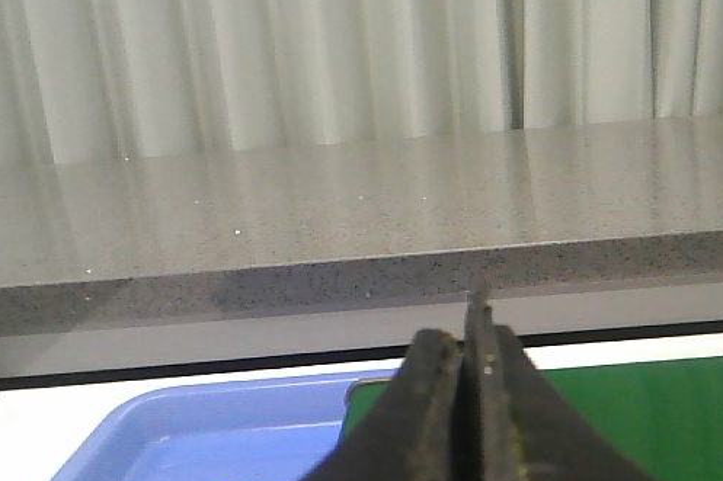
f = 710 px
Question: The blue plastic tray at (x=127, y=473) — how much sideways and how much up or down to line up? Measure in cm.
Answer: Move 21.6 centimetres left and 25.6 centimetres down to align with the blue plastic tray at (x=127, y=473).

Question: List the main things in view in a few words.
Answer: Curtain, speckled countertop, blue tray, green object, dark gripper

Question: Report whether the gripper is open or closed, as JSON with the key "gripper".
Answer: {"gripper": "closed"}

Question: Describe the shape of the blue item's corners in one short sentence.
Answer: Its corners are rounded.

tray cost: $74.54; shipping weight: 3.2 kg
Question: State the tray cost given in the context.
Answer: $74.54

